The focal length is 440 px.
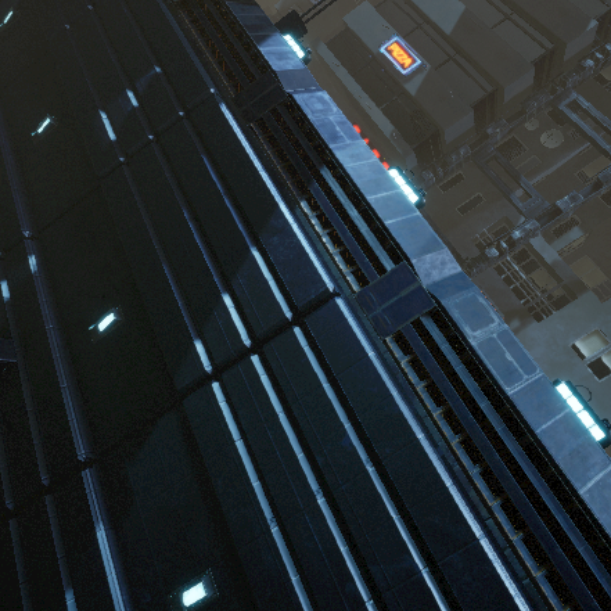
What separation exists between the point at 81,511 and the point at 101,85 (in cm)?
1028

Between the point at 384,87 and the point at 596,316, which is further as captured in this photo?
the point at 384,87

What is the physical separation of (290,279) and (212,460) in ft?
11.4

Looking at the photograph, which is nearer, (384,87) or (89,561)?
(89,561)

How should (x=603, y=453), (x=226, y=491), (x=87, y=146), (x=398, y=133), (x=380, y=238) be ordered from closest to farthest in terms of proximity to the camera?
(x=603, y=453)
(x=226, y=491)
(x=380, y=238)
(x=87, y=146)
(x=398, y=133)

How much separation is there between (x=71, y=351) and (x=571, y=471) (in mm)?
9960

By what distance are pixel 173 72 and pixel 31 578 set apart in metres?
11.2

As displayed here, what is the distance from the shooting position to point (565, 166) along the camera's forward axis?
19.7 metres

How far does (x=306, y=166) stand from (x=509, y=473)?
22.9 feet

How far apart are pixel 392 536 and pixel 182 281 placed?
6.02m

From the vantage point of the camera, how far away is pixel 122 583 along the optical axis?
854 cm

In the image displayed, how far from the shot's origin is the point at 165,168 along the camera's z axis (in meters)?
10.3

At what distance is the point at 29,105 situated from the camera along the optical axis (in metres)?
13.1

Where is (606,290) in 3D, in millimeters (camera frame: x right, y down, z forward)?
(15002, -823, 21249)

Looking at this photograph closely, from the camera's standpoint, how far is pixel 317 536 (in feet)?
23.7

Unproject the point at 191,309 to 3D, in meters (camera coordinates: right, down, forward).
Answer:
(-2.27, 0.03, 9.13)

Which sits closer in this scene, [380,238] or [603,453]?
[603,453]

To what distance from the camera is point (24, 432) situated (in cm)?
996

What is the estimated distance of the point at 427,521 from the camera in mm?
6682

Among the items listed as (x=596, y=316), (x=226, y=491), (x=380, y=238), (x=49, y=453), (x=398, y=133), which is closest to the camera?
(x=226, y=491)

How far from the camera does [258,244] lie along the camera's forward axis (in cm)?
907

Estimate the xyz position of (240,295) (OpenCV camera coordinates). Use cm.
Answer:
(-124, -23, 871)

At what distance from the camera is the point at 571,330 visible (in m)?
17.5
